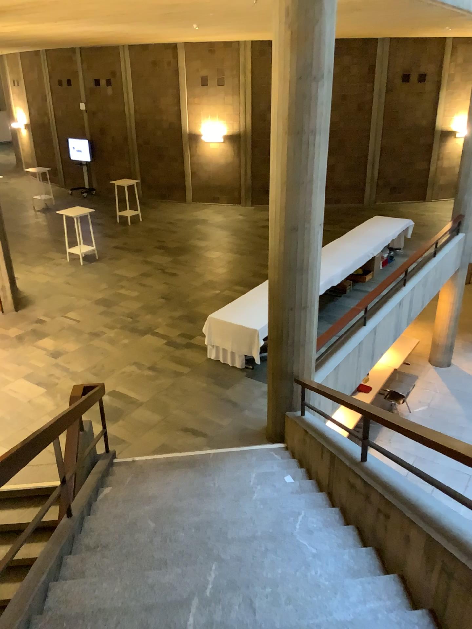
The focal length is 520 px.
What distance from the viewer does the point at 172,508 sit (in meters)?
4.06

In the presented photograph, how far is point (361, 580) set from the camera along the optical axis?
112 inches

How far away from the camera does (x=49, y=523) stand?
137 inches

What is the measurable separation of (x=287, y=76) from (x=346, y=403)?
2824 millimetres

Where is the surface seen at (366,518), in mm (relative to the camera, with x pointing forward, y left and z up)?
(3297, -826, -1327)

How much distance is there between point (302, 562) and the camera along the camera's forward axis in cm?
309

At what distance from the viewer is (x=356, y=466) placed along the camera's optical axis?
3512 millimetres

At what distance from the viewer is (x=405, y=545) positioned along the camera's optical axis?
8.93 feet

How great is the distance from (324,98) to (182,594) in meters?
3.98

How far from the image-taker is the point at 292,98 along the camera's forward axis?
4.52 metres

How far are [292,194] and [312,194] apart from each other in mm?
180

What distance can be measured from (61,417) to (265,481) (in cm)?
203

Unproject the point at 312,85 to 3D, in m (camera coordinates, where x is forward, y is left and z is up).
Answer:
(4.50, -0.66, 1.91)

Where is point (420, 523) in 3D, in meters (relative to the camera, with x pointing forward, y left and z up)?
(2.59, -0.92, -1.07)

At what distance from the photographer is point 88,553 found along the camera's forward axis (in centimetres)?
332

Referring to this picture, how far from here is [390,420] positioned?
9.45ft

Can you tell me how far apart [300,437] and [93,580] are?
7.77ft
